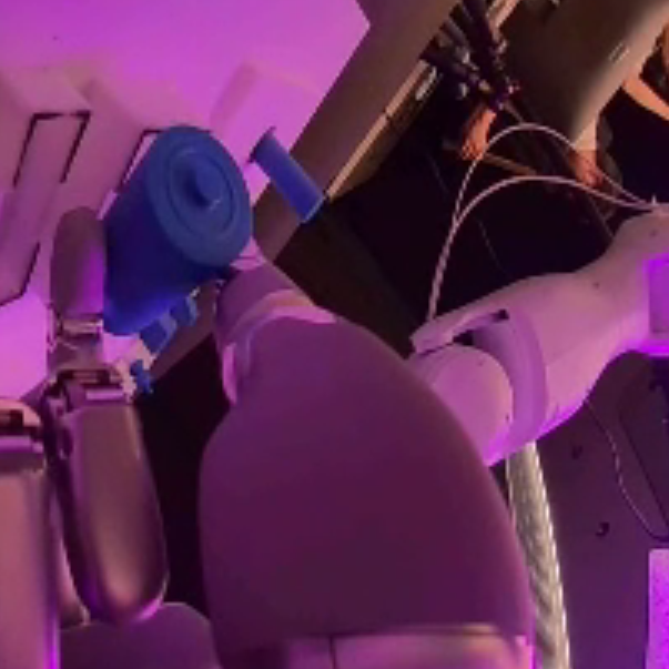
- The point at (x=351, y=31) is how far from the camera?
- 266 millimetres.
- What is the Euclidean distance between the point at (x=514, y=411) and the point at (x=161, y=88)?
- 354 millimetres.
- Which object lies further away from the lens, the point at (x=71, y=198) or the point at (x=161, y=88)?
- The point at (x=161, y=88).
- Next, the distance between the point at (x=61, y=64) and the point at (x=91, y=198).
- 32 millimetres.
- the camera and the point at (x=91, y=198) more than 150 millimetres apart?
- No.
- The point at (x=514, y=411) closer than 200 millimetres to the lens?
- No.
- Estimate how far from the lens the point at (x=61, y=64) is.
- 83 millimetres.
